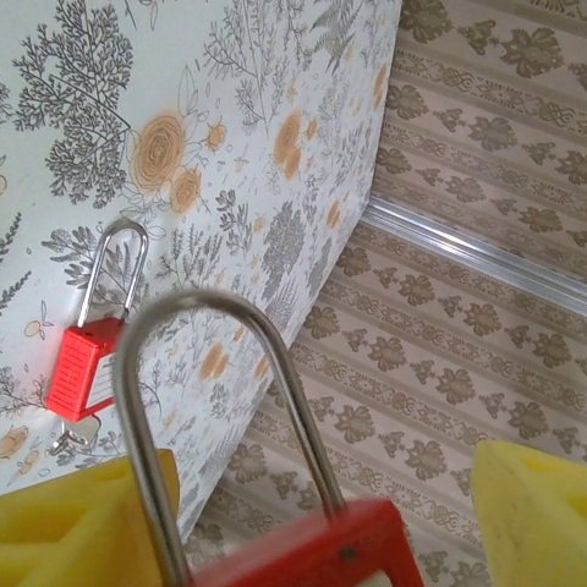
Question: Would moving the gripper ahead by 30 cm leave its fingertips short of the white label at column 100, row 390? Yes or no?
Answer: no

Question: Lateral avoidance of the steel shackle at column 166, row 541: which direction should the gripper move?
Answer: right

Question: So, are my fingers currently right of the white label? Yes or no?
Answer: yes

